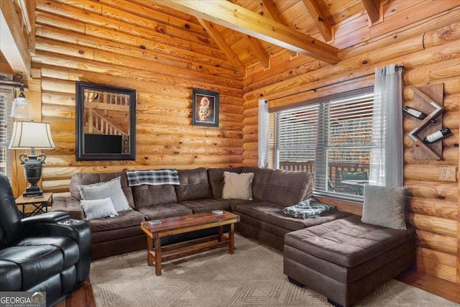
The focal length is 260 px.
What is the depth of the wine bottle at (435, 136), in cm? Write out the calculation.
Edges: (424, 142), (450, 129)
True size ≈ 28.5 cm
Apparent size = √((450 - 424)² + (142 - 129)²) = 29 px
Depth = focal length · true size / apparent size = 260 · 28.5 / 29 = 255.5 cm
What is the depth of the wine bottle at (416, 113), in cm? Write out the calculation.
Edges: (402, 107), (425, 117)
True size ≈ 25.7 cm
Apparent size = √((425 - 402)² + (117 - 107)²) = 25 px
Depth = focal length · true size / apparent size = 260 · 25.7 / 25 = 267.3 cm
